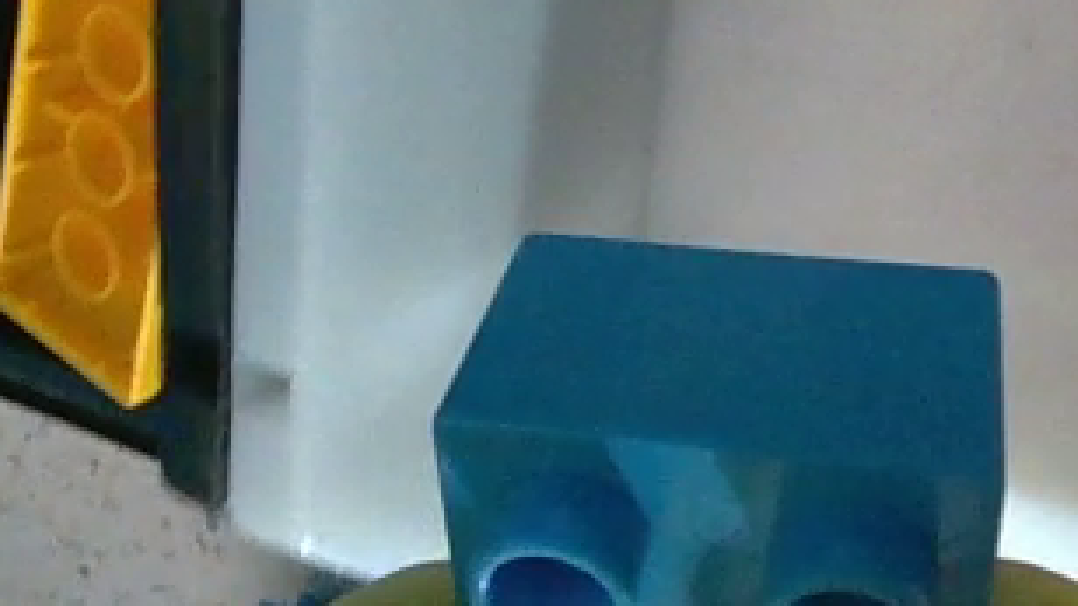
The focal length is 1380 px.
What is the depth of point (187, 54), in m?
0.130
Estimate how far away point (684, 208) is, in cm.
20.1
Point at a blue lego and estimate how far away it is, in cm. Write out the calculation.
Pixel: (719, 457)
Edges: (467, 600), (985, 600)
Size in pixels = 985 - 467 = 518 px
Physical size ≈ 2.9 cm
Depth = focal length × physical size / size in pixels = 1380 × 2.9 / 518 = 7.7 cm
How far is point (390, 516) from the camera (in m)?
0.153
